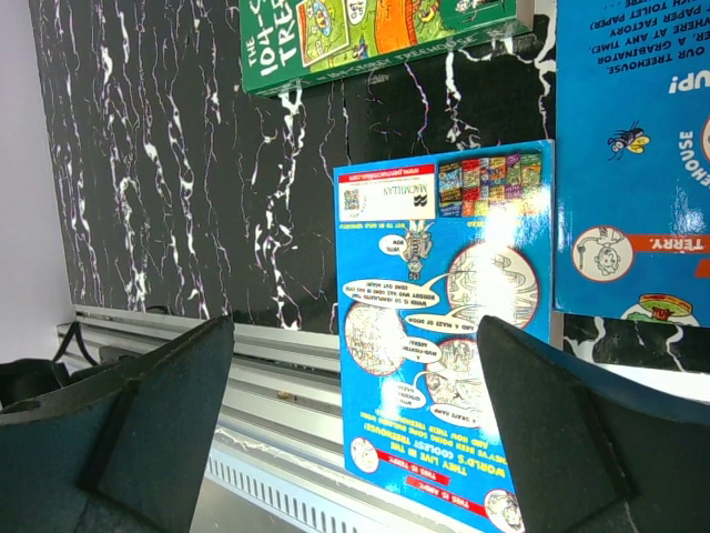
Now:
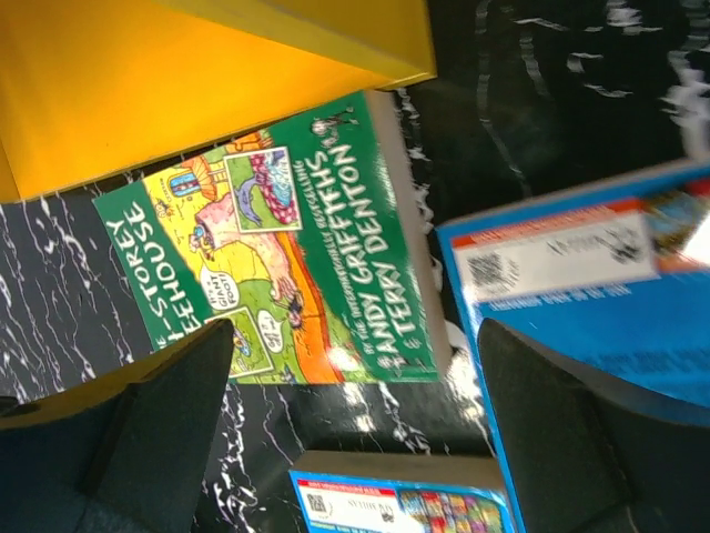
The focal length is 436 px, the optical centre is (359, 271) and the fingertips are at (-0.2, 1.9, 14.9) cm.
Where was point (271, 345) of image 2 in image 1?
[353, 16]
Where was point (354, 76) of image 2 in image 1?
out of view
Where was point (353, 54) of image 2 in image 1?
out of view
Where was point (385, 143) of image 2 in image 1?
out of view
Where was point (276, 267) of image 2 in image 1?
out of view
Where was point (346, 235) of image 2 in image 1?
out of view
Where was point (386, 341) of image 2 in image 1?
out of view
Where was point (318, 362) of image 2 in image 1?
[395, 24]
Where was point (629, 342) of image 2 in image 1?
out of view
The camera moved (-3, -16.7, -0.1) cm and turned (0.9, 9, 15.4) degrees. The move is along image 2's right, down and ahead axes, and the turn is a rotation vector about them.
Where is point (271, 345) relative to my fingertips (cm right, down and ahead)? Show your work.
Match in image 1: (353, 16)
Lens distortion: small
With the camera's turn undone = (353, 16) rotated by (-0.9, -9, -15.4) degrees = (217, 38)
Parallax in y = 38 − 345 = -307 px
Pixels from centre = 38 − 271 = -233 px
Depth = (focal length × move down − pixels from centre × move ahead) / parallax = (436 × (-16.7) − (-233) × (-0.1)) / (-307) = (-7281.2 − 23.3) / (-307) = -7304.5 / (-307) = 23.8 cm
Right of the camera = (x − centre x) × depth / focal length = (271 − 359) × 23.8 / 436 = -4.8 cm
Down from the camera = (y − centre y) × depth / focal length = (345 − 271) × 23.8 / 436 = 4.0 cm
From the fingertips = (right, down, depth) − fingertips = (-4.8, 4.0, 23.8) − (-0.2, 1.9, 14.9) = (-4.6, 2.1, 8.9) cm
If I closed now, would that point be between the fingertips? no
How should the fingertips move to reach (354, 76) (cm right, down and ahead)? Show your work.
Match in image 1: out of view, so can't triangulate
Depth ≈ 18.4 cm
Right of the camera = (x − centre x) × depth / focal length = (354 − 359) × 18.4 / 436 = -0.2 cm
Down from the camera = (y − centre y) × depth / focal length = (76 − 271) × 18.4 / 436 = -8.2 cm
From the fingertips = (right, down, depth) − fingertips = (-0.2, -8.2, 18.4) − (-0.2, 1.9, 14.9) = (0.0, -10.1, 3.5) cm
If I closed now, would that point be between the fingertips? no
